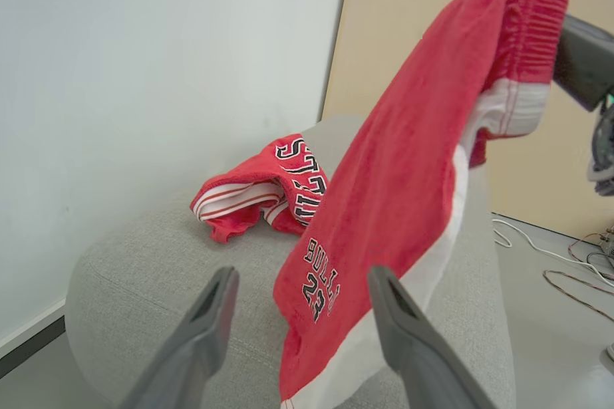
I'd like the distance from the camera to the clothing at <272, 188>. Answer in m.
0.411 m
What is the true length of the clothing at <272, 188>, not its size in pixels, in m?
0.161 m
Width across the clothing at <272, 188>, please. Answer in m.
0.099 m
